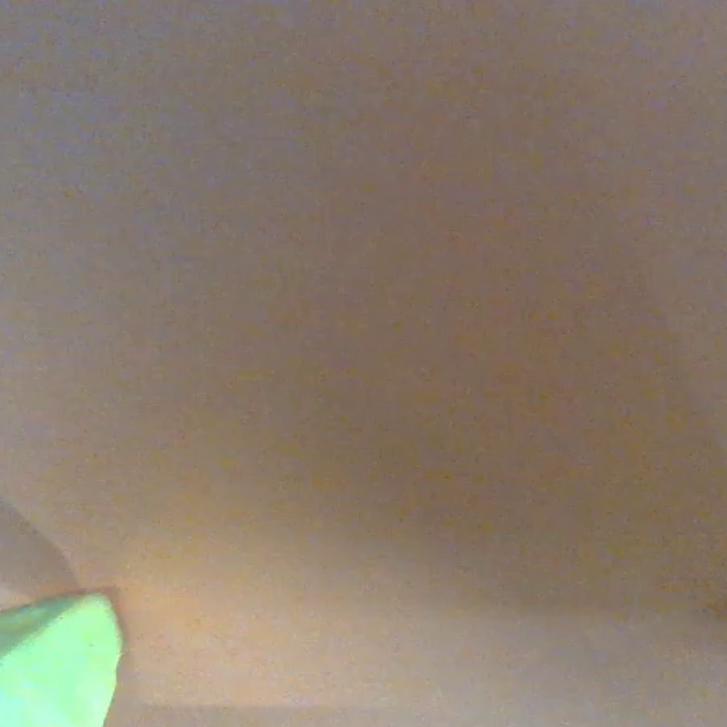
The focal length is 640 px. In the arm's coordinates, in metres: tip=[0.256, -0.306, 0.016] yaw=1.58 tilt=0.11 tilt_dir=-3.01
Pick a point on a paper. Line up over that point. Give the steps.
Paper: pixel (414, 323)
Going straight down, the gripper lands at: (430, 624)
Offset right in the image ≈ -0.002 m
Offset up in the image ≈ 0.046 m
Image right, in the arm's axes = (cos(yaw), sin(yaw)) = (cos(1.58), sin(1.58)) = (-0.009, 1.000)
Image up, in the arm's axes = (-sin(yaw), cos(yaw)) = (-1.000, -0.009)
Move = offset right × image right + offset up × image up = -0.002 × (-0.009, 1.000) + 0.046 × (-1.000, -0.009) = (-0.046, -0.002) m
Goal = tip + move = (0.256, -0.306) + (-0.046, -0.002) = (0.210, -0.308) m
Distance to move = √((-0.046)² + (-0.002)²) = 0.046 m
Lined up before the move (within 0.02 m)? 0.046 ≥ 0.02, so no
